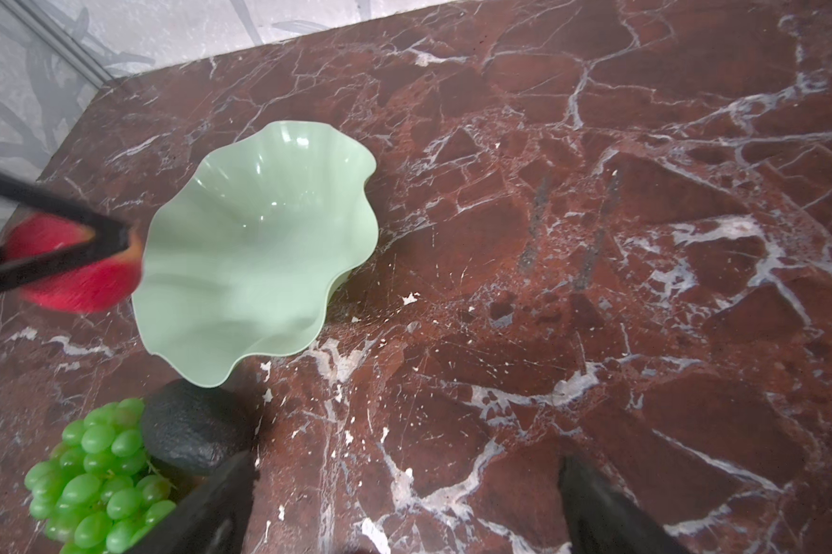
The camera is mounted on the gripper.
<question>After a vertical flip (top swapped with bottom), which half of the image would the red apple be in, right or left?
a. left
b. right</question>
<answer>a</answer>
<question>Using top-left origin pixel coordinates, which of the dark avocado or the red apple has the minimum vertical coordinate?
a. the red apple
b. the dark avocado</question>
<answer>a</answer>
